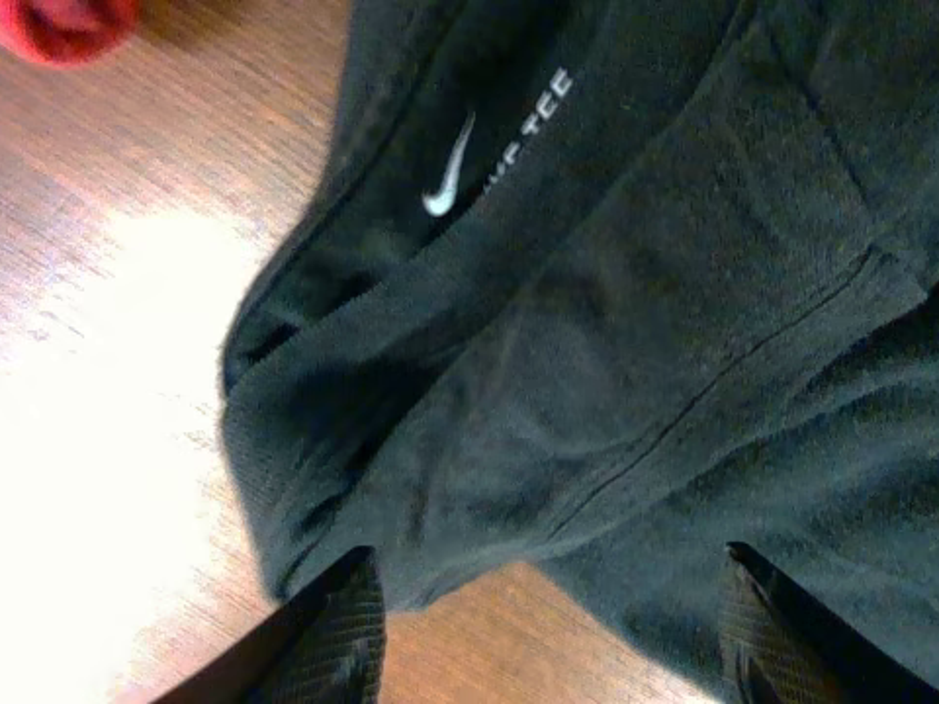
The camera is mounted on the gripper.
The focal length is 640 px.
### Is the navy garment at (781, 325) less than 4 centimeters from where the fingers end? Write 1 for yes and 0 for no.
0

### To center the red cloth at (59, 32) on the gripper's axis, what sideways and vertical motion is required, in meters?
0.086 meters left / 0.074 meters up.

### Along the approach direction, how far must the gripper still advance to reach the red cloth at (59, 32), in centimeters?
Approximately 5.3 centimeters.

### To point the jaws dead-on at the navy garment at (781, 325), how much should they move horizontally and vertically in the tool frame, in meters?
0.036 meters right / 0.032 meters up.

